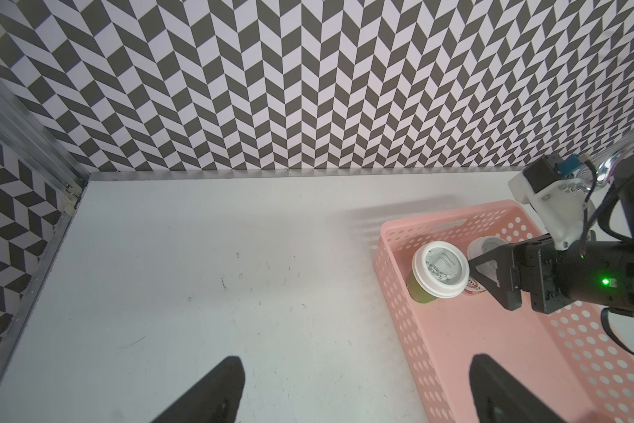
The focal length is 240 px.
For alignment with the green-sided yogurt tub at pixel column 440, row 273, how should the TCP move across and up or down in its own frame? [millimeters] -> right: 127 mm; down: 103 mm
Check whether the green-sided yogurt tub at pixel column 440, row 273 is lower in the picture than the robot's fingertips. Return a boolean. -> false
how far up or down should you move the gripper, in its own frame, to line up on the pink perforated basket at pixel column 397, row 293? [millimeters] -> down: 122 mm
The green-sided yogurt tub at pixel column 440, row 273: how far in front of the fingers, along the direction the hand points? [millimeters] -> 186 mm
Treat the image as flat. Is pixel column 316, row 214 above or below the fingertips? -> above
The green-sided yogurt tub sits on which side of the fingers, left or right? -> right
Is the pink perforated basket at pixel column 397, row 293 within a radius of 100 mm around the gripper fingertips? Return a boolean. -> false
